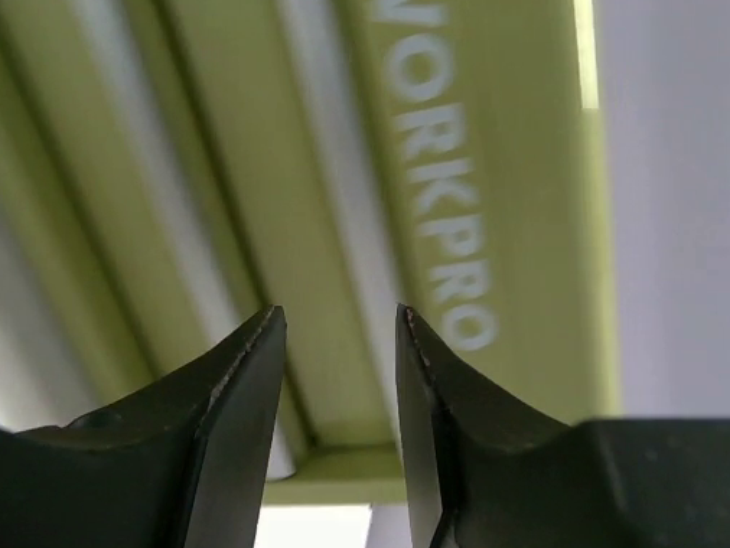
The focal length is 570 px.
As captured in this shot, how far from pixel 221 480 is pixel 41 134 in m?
0.168

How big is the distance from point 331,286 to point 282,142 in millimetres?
55

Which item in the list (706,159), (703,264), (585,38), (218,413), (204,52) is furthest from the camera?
(703,264)

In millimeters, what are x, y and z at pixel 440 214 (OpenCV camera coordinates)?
(23, -18, 172)

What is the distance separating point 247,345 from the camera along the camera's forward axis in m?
0.112

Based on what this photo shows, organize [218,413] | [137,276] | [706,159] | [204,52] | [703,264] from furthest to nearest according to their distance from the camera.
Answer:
[703,264] > [706,159] > [137,276] > [204,52] > [218,413]

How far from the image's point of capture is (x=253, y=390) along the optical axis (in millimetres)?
108

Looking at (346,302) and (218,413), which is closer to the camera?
(218,413)

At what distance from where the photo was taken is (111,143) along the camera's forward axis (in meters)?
0.186

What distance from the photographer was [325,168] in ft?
0.575

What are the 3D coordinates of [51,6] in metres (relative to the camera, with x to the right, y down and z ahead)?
(-0.096, -0.082, 0.168)

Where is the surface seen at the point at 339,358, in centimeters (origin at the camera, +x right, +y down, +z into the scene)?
(-1.0, 3.3, 22.2)

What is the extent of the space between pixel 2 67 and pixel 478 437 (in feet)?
0.658

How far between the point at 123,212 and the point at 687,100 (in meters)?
0.427

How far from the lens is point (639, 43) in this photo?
425 millimetres

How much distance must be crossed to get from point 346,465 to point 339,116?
0.148 m

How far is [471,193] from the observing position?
16.7 cm

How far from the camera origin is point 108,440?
6.3 centimetres

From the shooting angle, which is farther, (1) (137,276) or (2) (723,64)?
(2) (723,64)

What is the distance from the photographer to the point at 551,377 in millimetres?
193

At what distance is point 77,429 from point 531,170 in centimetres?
13.2

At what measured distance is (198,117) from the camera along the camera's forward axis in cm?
18.6

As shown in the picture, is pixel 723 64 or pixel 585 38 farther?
pixel 723 64
